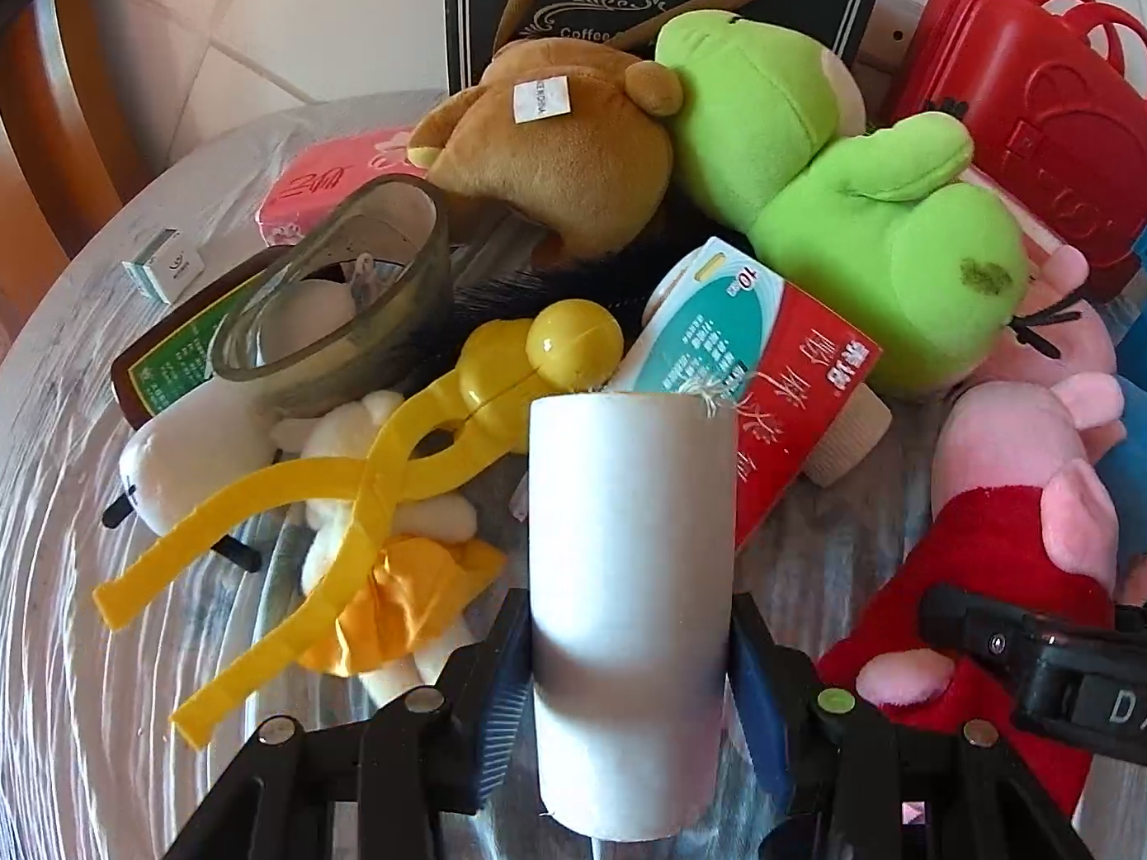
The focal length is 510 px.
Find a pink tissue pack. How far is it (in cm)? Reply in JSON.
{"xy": [326, 172], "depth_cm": 20.1}
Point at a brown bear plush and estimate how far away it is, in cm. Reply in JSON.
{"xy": [592, 172], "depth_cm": 16.3}
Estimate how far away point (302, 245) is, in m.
0.146
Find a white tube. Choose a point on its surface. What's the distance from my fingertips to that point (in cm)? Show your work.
Where the fingertips would meet: pixel (623, 607), depth ≈ 13.1 cm
White tube: pixel (633, 477), depth ≈ 9.3 cm
Forward = object depth - fingertip depth = 9.3 - 13.1 = -3.8 cm
Right of the fingertips ≈ 0.2 cm
Down from the fingertips ≈ -3.4 cm
Total distance = √(forward² + right² + down²) = √((-3.8)² + 0.2² + (-3.4)²) = 5.1 cm
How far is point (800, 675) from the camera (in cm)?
8.5
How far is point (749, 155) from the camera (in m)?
0.163
